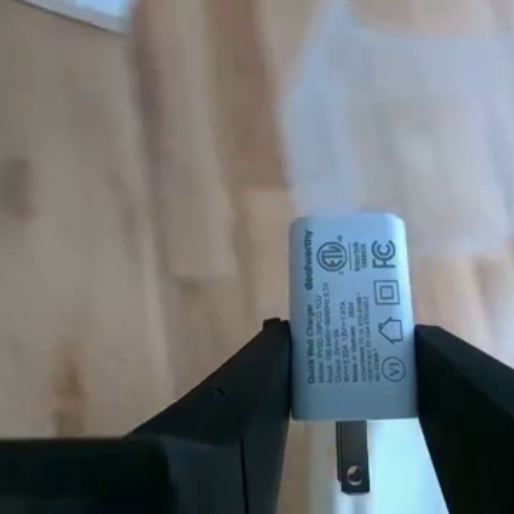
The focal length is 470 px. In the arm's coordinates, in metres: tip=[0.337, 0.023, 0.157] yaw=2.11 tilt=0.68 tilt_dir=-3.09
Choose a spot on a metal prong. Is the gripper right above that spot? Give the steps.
Metal prong: pixel (353, 470)
Going straight down, the gripper lands at: (357, 337)
Error right in the picture ≈ -0.002 m
Error up in the picture ≈ -0.029 m
Picture right, in the arm's axes = (cos(yaw), sin(yaw)) = (cos(2.11), sin(2.11)) = (-0.513, 0.858)
Picture up, in the arm's axes = (-sin(yaw), cos(yaw)) = (-0.858, -0.513)
Move = error right × picture right + error up × picture up = -0.002 × (-0.513, 0.858) + (-0.029) × (-0.858, -0.513) = (0.026, 0.013) m
Goal = tip + move = (0.337, 0.023) + (0.026, 0.013) = (0.363, 0.036) m
Distance to move = √(0.026² + 0.013²) = 0.029 m
Lined up (within 0.02 m)? 0.029 ≥ 0.02, so no
